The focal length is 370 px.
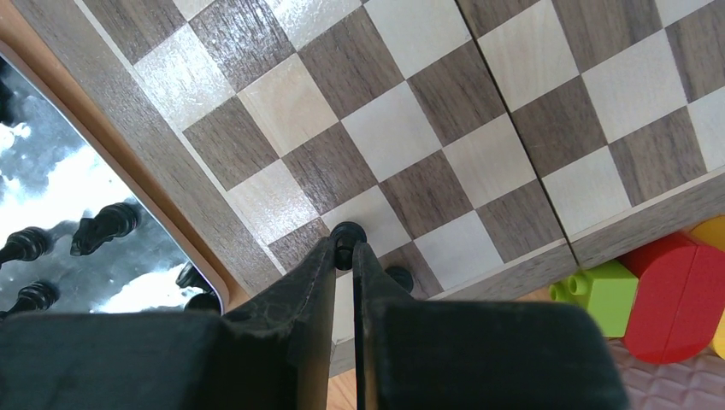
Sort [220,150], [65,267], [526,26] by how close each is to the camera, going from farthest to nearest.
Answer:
1. [65,267]
2. [220,150]
3. [526,26]

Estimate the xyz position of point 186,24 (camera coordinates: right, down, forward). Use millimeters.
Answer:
(-65, -68, 138)

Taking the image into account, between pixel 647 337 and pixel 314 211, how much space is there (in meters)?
0.16

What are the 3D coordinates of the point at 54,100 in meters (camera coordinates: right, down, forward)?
(-0.140, -0.047, 0.167)

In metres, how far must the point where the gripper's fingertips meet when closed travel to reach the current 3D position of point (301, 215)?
0.03

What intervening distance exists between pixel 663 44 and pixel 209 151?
0.18m

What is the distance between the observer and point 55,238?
0.658 feet

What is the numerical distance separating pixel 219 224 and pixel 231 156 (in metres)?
0.03

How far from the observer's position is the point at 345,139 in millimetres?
150

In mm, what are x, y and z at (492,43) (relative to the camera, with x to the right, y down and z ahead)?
(49, -58, 133)

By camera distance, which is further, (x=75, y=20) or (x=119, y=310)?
(x=119, y=310)

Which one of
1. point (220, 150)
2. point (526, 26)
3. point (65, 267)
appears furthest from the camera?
point (65, 267)

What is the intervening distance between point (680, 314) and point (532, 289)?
6.5 cm

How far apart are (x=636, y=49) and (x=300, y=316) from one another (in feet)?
0.49

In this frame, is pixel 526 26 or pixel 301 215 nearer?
pixel 526 26

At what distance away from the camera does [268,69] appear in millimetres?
142

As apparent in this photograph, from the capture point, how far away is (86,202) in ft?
0.63

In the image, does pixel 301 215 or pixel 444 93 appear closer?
pixel 444 93

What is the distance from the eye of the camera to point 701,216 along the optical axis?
0.15 metres

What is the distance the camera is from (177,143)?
155 mm

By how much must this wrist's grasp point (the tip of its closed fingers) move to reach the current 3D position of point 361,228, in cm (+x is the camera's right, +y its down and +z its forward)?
(0.7, -0.7, 1.2)

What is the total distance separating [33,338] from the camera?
0.03 meters

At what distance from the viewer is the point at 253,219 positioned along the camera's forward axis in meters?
0.17

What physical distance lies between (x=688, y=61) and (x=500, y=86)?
0.07 metres

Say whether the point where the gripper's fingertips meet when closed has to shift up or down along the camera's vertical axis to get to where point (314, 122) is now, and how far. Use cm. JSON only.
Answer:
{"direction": "up", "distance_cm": 5.0}

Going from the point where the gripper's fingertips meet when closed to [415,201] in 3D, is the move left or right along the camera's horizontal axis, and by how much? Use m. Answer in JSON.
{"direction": "right", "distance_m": 0.030}

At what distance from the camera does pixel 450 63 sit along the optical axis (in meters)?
0.14
